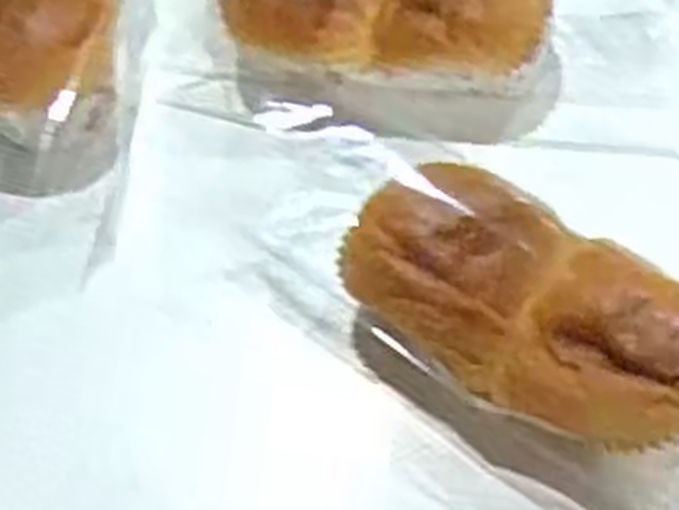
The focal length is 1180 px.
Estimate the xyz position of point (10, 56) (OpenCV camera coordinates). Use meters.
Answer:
(-0.132, -0.080, 0.495)

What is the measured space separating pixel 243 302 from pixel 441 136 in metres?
0.110

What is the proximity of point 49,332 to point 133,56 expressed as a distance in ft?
0.491

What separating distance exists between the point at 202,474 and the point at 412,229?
0.116 meters

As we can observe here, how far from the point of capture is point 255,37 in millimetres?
506

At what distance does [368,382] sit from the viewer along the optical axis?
438 mm

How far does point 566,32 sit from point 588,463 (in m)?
0.220

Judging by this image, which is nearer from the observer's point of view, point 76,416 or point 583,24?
point 76,416

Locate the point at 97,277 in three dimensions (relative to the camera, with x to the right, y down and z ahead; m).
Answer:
(-0.096, 0.009, 0.483)

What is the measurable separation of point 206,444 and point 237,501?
1.03 inches

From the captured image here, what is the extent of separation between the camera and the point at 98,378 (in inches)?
17.81

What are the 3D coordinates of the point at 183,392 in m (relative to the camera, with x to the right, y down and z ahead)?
(-0.057, 0.051, 0.445)

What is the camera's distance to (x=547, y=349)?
39.9 cm

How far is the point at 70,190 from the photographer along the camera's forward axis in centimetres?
51.4

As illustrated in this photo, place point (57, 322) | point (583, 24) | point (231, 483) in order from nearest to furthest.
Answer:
point (231, 483)
point (57, 322)
point (583, 24)

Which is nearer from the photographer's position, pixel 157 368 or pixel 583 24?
pixel 157 368

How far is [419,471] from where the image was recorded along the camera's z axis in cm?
41.6

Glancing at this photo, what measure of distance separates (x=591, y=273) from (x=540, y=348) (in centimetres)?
3.2

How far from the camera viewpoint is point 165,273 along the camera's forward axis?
47.7 centimetres

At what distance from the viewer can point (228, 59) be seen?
0.549 meters

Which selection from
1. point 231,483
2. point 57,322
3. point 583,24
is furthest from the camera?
point 583,24

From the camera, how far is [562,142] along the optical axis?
1.628ft
